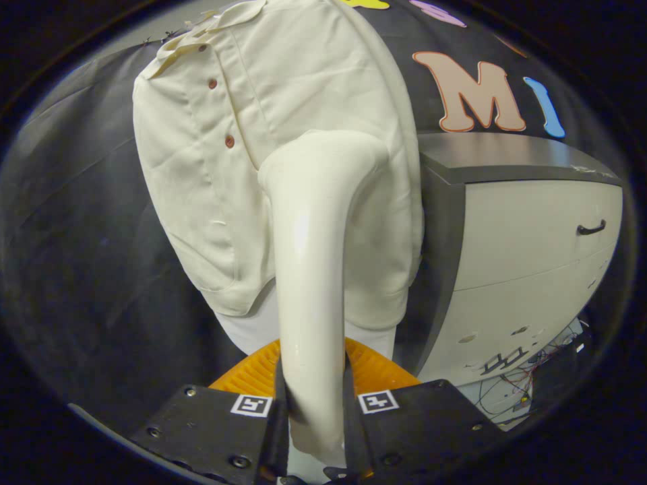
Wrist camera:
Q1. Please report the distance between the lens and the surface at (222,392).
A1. 61 mm

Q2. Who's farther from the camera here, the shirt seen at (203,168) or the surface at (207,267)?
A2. the surface at (207,267)

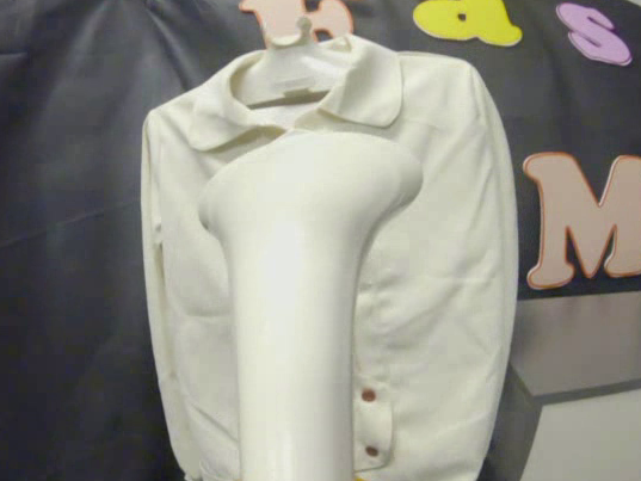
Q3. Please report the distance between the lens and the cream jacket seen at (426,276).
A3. 295 mm

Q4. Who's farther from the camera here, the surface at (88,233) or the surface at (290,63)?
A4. the surface at (88,233)

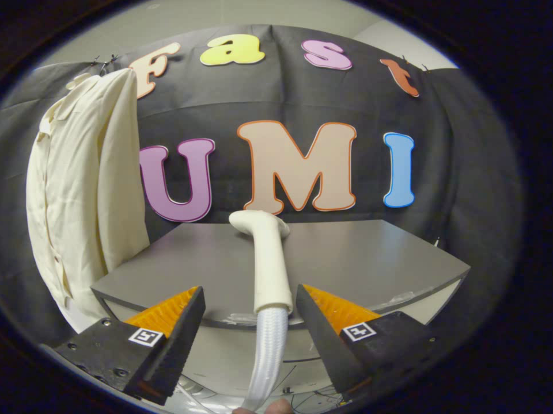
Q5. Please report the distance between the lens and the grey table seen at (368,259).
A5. 248 mm

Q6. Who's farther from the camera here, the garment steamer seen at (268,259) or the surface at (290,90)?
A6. the surface at (290,90)

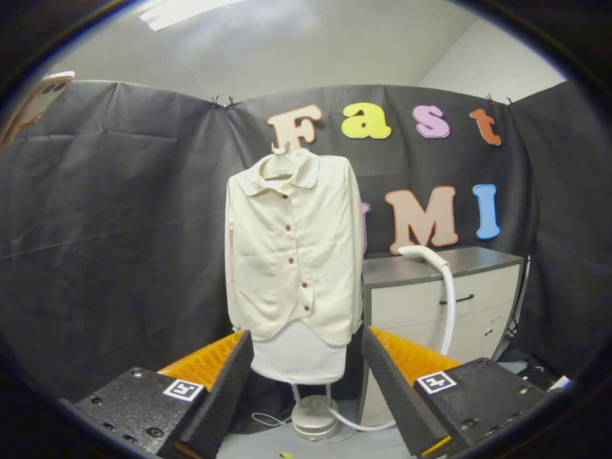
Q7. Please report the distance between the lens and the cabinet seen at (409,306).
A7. 530 mm

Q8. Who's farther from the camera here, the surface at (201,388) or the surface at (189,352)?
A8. the surface at (189,352)

